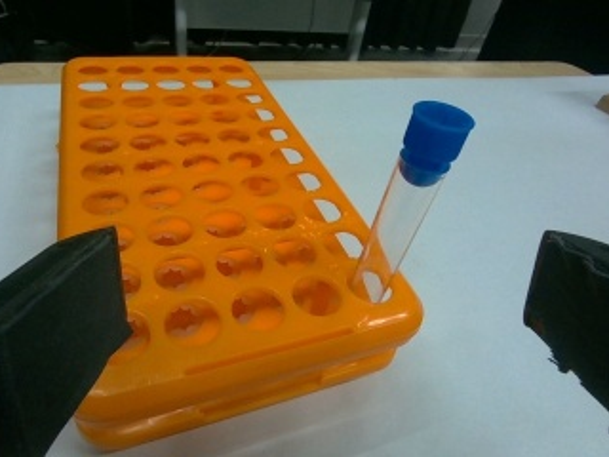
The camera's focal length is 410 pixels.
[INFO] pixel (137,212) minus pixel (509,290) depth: -0.073 m
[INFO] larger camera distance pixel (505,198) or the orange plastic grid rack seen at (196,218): pixel (505,198)
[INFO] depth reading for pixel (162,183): 0.185 m
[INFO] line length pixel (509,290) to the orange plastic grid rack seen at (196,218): 0.180 m
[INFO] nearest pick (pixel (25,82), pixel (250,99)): pixel (250,99)
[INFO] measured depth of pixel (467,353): 0.204 m
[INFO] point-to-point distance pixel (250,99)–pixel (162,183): 0.107 m
